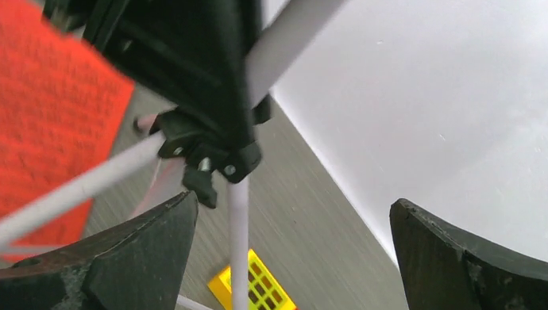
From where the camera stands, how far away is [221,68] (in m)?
0.16

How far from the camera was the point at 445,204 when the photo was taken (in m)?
0.60

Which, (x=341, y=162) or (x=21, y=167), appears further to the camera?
(x=341, y=162)

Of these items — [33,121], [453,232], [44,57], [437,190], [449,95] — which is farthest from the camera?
[437,190]

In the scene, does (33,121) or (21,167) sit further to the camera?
(33,121)

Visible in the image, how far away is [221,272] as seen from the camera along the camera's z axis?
16.45 inches

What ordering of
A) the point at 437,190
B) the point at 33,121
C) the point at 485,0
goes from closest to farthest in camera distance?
the point at 33,121
the point at 485,0
the point at 437,190

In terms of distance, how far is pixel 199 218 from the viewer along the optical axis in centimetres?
46.8

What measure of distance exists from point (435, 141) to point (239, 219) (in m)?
0.47

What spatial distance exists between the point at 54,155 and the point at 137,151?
0.27 meters

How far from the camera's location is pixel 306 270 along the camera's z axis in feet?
1.71

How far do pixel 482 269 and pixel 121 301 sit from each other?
3.49 inches

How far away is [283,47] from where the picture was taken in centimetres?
15.8

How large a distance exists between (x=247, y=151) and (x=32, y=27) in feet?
1.39

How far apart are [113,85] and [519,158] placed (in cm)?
61.5

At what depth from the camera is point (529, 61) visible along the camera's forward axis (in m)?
0.48

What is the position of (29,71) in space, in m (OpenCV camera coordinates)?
(-0.291, -0.099, 0.432)

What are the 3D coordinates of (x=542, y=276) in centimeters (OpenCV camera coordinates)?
(5.2, 2.3, 6.1)

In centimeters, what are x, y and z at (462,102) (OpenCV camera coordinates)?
(30.8, -8.6, 54.0)

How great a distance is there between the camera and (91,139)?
43.7 cm

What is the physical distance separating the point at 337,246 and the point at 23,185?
450 mm

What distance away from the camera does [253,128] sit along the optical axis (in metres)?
0.18

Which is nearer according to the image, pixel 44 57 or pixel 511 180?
pixel 44 57
